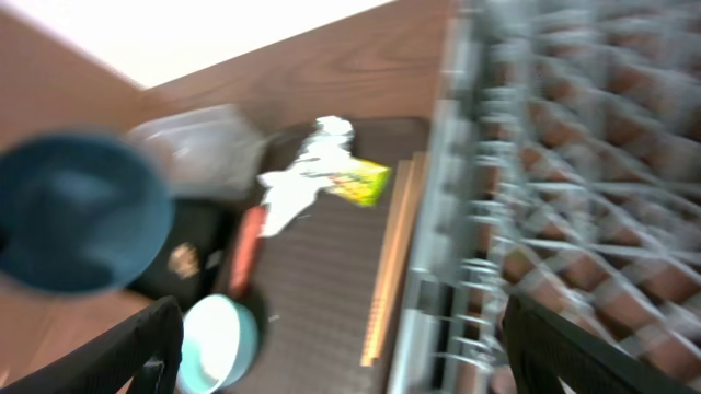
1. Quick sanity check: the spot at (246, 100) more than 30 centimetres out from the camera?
Yes
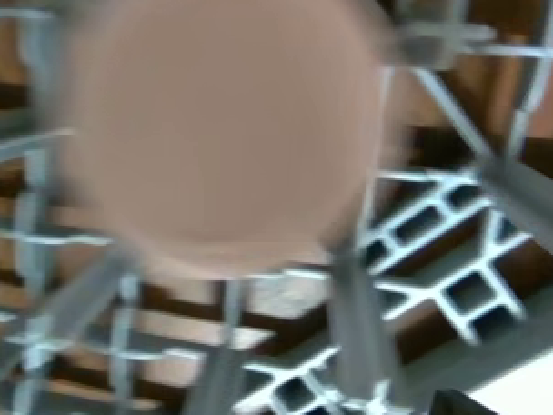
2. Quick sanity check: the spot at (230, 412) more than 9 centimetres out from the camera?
Yes
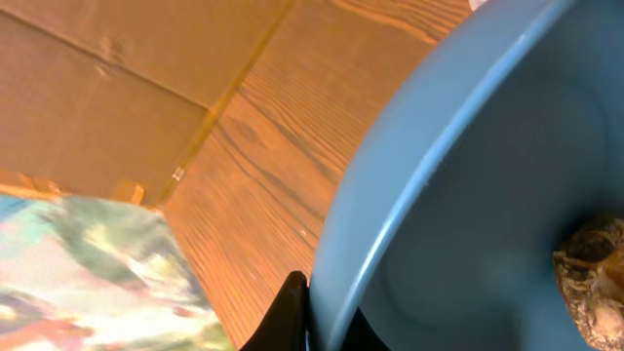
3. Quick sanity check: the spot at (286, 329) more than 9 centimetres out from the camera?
No
